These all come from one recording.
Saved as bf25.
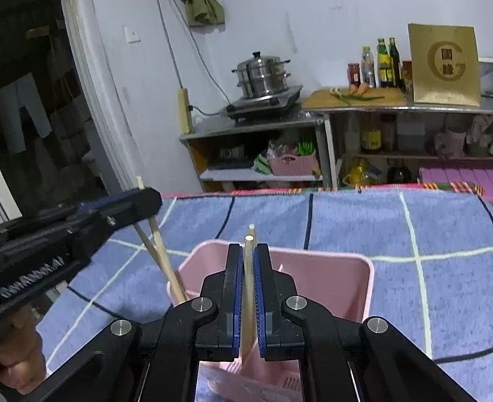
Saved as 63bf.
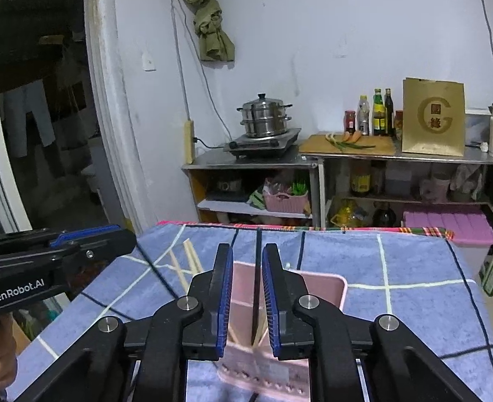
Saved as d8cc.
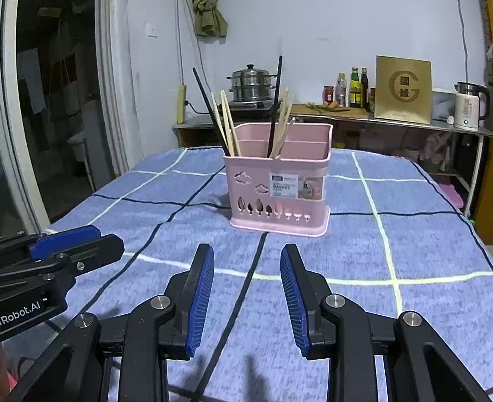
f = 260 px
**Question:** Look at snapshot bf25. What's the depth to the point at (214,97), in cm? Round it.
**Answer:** 152 centimetres.

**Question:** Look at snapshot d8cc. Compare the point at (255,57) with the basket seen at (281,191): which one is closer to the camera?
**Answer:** The basket seen at (281,191).

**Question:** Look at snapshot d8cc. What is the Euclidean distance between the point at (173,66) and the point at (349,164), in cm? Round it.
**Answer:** 125 centimetres.

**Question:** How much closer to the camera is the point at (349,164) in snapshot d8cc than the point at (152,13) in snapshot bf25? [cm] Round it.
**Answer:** 43 centimetres.

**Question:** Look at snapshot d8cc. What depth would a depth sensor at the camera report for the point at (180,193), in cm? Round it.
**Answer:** 51 centimetres.

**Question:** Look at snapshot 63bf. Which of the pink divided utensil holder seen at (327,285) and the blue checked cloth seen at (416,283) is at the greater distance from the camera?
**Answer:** The blue checked cloth.

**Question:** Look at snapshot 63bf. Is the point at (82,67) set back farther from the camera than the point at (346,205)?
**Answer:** Yes.

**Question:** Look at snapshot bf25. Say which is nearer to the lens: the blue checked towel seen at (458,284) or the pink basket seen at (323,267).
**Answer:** The pink basket.

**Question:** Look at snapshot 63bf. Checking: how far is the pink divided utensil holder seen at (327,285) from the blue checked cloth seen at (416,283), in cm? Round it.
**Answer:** 24 centimetres.

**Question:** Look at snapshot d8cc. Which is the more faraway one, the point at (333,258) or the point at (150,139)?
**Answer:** The point at (150,139).

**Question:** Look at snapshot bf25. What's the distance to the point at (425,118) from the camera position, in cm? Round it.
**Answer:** 106 centimetres.

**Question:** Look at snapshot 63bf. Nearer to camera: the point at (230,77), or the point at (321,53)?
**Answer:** The point at (321,53).

